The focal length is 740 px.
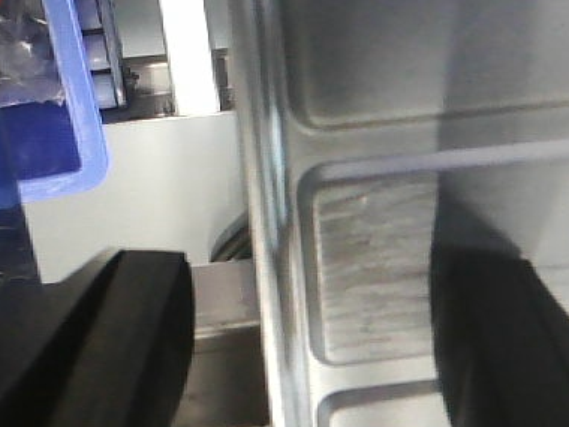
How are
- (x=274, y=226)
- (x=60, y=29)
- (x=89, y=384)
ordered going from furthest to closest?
(x=60, y=29), (x=274, y=226), (x=89, y=384)

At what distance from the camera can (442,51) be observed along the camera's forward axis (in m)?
0.102

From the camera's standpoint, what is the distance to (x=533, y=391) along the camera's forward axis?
85 mm

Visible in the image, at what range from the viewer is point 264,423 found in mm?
146

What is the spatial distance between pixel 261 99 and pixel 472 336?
43 mm

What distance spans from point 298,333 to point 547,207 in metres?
0.045

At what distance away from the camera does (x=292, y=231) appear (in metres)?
0.116

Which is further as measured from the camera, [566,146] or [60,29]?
[60,29]

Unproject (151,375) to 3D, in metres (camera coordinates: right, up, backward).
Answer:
(-0.017, -0.020, -0.096)

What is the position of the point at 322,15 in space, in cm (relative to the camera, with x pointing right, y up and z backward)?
(0.5, 2.7, -10.0)

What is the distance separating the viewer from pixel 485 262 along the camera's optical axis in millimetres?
112

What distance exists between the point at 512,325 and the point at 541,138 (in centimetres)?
3.0

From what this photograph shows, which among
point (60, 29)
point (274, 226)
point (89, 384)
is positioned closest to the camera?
point (89, 384)

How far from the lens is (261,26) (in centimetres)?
9.9

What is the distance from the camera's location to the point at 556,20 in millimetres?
100

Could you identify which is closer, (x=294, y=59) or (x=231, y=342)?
(x=294, y=59)

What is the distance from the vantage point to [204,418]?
14.7cm

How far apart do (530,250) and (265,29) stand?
0.180 ft

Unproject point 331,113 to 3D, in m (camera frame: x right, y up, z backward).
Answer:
(0.007, 0.015, -0.109)

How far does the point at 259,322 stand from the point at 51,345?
0.139 ft

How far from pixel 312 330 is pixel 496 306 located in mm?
35

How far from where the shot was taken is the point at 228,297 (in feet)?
0.457

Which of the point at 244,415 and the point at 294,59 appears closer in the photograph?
the point at 294,59
